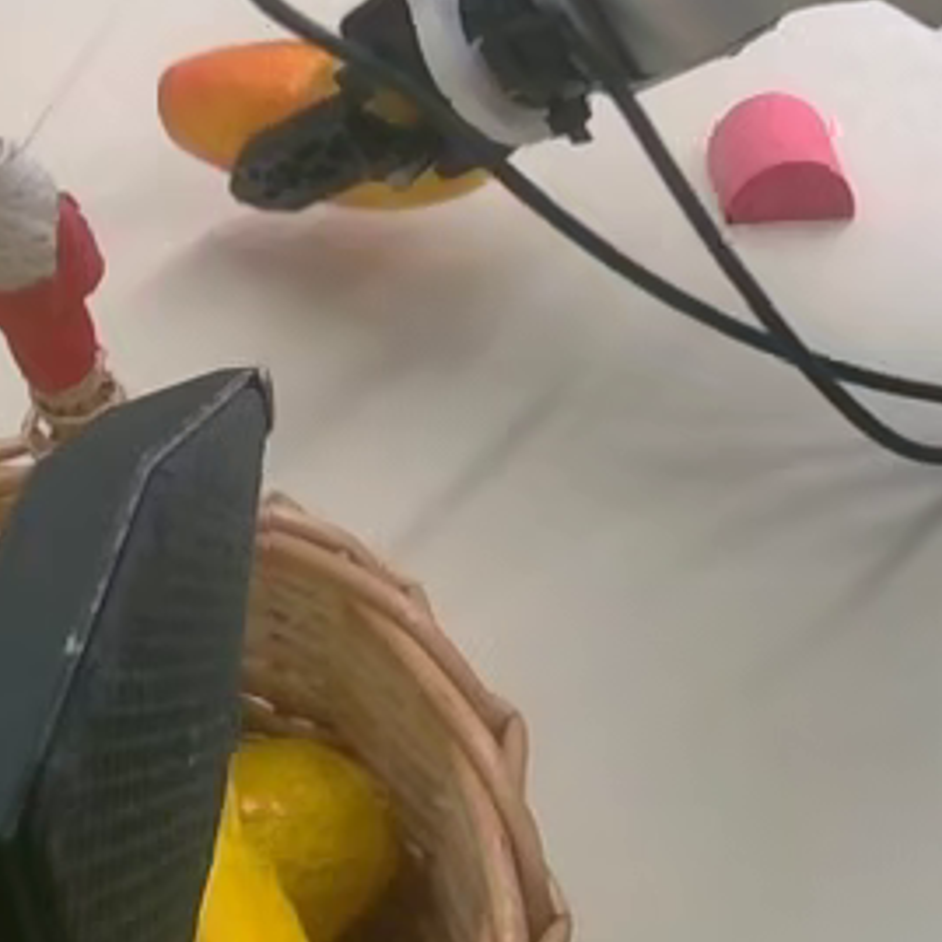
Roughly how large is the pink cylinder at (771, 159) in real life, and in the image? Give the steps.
Physical size ~ 4.6 cm
Opposite edges: (709, 164), (838, 155)
Size in the image = sqrt((838 - 709)**2 + (164 - 155)**2) = 129 px
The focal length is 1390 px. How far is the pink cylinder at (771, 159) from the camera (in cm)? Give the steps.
Depth = focal length * physical size / size in the image = 1390 * 4.6 / 129 = 49.6 cm
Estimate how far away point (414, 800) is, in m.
0.26
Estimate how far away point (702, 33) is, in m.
0.36
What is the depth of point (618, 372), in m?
0.43
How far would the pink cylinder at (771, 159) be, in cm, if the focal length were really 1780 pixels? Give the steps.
Depth = focal length * physical size / size in the image = 1780 * 4.6 / 129 = 63.5 cm
